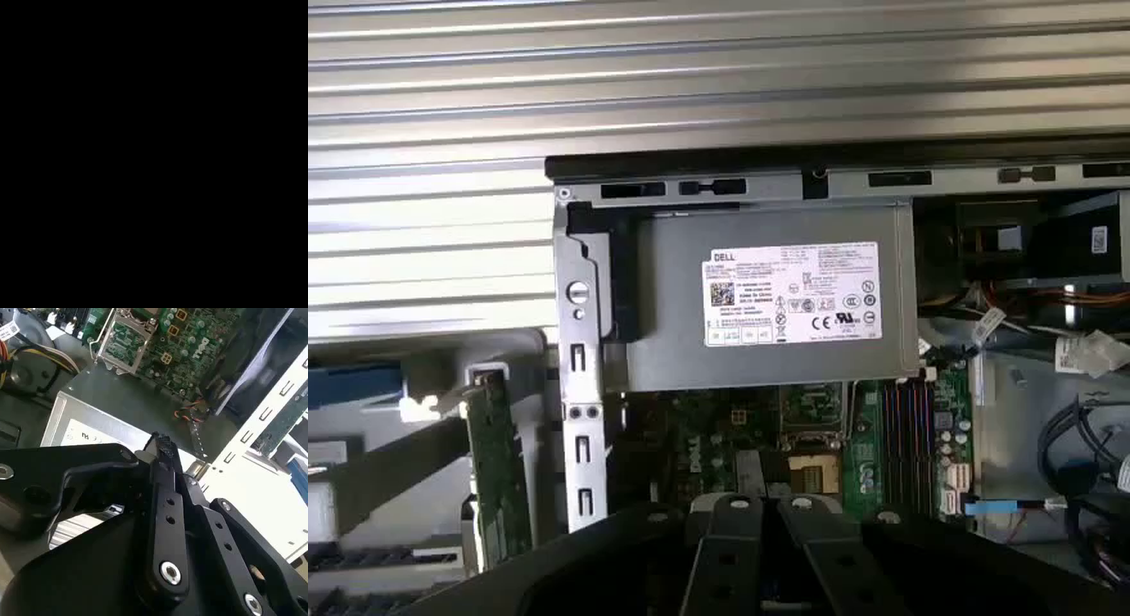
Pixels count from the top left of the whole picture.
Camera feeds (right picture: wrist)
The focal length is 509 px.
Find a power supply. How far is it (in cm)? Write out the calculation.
Pixel: (758, 310)
Opposite edges: (637, 302), (915, 288)
Size in pixels = sqrt((915 - 637)^2 + (302 - 288)^2) = 278 px
True size: about 12.2 cm
Distance from the camera = focal length * true size / size in pixels = 509 * 12.2 / 278 = 22.3 cm
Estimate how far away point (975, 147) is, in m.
0.21
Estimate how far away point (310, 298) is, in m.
0.38
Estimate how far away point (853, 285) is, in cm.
22.3
